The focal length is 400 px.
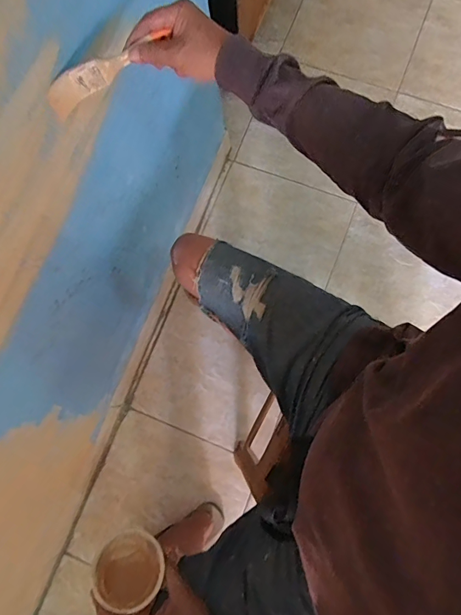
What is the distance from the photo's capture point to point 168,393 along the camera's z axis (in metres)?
1.12

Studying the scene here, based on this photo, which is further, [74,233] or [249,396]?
[249,396]

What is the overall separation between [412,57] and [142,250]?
3.642ft

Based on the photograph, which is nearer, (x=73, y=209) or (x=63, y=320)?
(x=73, y=209)

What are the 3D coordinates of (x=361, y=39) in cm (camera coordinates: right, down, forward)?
(42.7, -86.9, 130.2)

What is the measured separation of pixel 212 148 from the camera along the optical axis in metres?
1.10

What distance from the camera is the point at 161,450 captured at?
1.09 metres

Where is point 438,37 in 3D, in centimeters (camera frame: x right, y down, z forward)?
(68.0, -88.0, 130.8)

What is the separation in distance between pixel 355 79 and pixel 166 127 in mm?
867

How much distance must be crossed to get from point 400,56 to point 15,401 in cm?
146.1

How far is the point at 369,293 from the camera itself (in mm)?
1157

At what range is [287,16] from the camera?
1.32 m

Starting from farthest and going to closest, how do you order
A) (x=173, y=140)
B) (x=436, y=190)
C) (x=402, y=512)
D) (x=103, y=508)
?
(x=103, y=508)
(x=173, y=140)
(x=436, y=190)
(x=402, y=512)

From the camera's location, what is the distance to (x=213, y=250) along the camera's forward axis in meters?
0.63

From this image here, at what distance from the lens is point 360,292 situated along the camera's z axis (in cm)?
116.5

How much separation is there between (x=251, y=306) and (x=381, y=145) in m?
0.28

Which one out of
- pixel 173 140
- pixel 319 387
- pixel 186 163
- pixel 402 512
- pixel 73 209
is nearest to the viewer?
pixel 402 512

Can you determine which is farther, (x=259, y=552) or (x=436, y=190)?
(x=259, y=552)

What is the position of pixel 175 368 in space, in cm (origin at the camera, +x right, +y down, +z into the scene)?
(-15.4, 17.3, 113.1)

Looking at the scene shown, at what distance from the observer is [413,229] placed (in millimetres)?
378

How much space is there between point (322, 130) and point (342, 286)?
784 millimetres

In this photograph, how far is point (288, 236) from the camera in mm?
1199

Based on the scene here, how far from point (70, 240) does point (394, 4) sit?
1.38 metres
